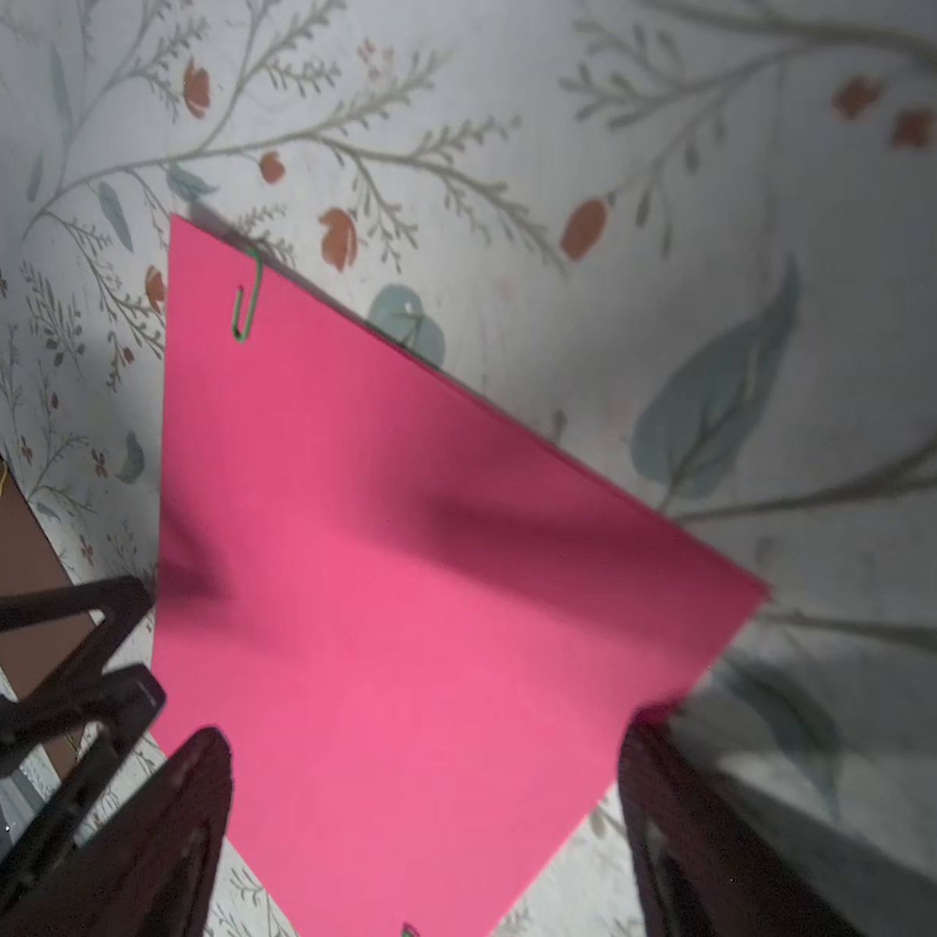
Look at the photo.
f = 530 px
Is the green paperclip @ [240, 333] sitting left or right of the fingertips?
Left.
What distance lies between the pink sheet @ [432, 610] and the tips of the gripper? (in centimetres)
The pink sheet @ [432, 610] is 2.9 cm away.
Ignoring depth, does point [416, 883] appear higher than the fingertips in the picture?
No.
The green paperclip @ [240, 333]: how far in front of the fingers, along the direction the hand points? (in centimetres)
About 7.0 cm along the axis.
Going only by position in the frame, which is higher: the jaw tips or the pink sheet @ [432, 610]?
In the frame, the pink sheet @ [432, 610] appears higher than the jaw tips.
